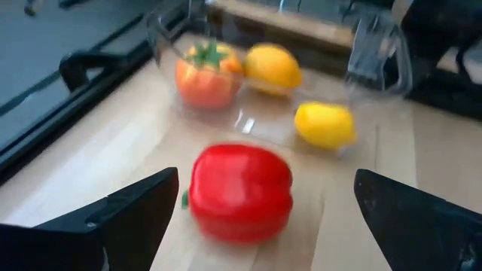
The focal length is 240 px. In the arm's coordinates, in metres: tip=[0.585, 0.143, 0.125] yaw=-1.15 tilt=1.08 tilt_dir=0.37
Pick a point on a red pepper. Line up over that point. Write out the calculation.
Red pepper: pixel (240, 191)
Going straight down, the gripper lands at: (243, 260)
Offset right in the picture ≈ -0.007 m
Offset up in the picture ≈ 0.026 m
Picture right, in the arm's axes = (cos(yaw), sin(yaw)) = (cos(-1.15), sin(-1.15)) = (0.408, -0.913)
Picture up, in the arm's axes = (-sin(yaw), cos(yaw)) = (0.913, 0.408)
Move = offset right × picture right + offset up × picture up = -0.007 × (0.408, -0.913) + 0.026 × (0.913, 0.408) = (0.021, 0.017) m
Target = tip + move = (0.585, 0.143) + (0.021, 0.017) = (0.606, 0.160) m
Distance to move = √(0.021² + 0.017²) = 0.027 m
Lined up to begin with (within 0.02 m)? 0.027 ≥ 0.02, so no
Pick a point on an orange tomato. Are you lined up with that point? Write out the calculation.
Orange tomato: pixel (206, 75)
Going straight down, the gripper lands at: (243, 260)
Offset right in the picture ≈ -0.044 m
Offset up in the picture ≈ 0.164 m
Picture right, in the arm's axes = (cos(yaw), sin(yaw)) = (cos(-1.15), sin(-1.15)) = (0.408, -0.913)
Picture up, in the arm's axes = (-sin(yaw), cos(yaw)) = (0.913, 0.408)
Move = offset right × picture right + offset up × picture up = -0.044 × (0.408, -0.913) + 0.164 × (0.913, 0.408) = (0.132, 0.107) m
Target = tip + move = (0.585, 0.143) + (0.132, 0.107) = (0.717, 0.250) m
Distance to move = √(0.132² + 0.107²) = 0.170 m
Lined up (within 0.02 m)? 0.170 ≥ 0.02, so no
